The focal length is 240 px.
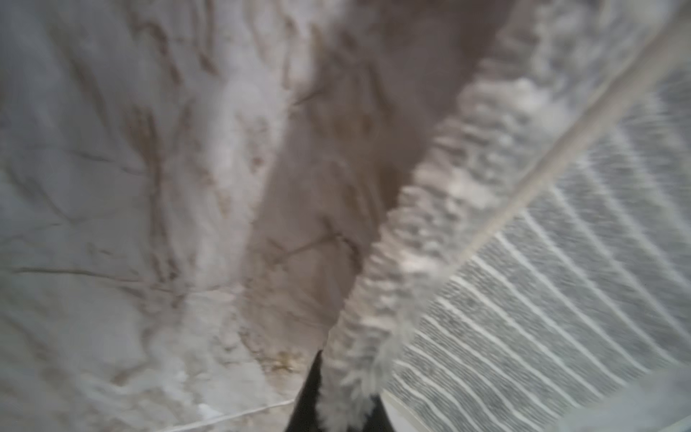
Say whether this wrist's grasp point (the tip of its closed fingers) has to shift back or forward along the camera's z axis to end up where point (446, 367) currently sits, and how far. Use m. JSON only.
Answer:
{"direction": "forward", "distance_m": 0.037}

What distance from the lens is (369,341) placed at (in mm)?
66

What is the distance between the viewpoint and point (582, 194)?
0.09 m

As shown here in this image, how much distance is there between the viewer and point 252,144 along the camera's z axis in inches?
3.65

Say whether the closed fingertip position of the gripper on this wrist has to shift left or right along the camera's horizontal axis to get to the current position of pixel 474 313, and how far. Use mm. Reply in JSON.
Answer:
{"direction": "right", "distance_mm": 63}

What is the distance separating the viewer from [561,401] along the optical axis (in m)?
0.13

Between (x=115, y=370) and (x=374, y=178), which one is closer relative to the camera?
(x=374, y=178)

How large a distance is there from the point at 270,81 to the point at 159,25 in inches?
1.46

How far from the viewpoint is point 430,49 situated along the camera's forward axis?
7.8cm

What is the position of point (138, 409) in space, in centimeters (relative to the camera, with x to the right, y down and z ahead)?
(-14.9, 12.9, 17.6)

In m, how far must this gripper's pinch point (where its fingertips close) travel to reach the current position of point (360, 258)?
0.04

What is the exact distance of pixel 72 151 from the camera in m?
0.10

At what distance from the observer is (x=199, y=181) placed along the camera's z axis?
0.10m

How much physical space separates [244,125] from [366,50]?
1.95 inches

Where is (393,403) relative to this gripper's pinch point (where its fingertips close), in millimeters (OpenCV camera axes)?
(32, 57, 59)

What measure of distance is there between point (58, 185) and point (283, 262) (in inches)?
3.93

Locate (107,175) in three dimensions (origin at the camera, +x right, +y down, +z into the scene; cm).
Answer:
(-9.8, -1.8, 10.0)

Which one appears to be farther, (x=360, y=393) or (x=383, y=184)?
(x=383, y=184)

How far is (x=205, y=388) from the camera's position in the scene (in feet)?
0.53

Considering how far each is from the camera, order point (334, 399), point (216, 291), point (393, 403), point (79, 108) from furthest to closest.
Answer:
1. point (393, 403)
2. point (216, 291)
3. point (79, 108)
4. point (334, 399)

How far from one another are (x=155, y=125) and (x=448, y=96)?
10.8 cm

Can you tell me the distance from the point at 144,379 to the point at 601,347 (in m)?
0.26

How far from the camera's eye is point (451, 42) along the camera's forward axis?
0.08 metres

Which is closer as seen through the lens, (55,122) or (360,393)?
(360,393)

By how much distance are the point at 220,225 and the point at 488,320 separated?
132mm

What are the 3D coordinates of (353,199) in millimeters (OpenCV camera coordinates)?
(5, -8, 101)

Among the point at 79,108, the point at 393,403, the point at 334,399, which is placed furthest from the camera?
the point at 393,403
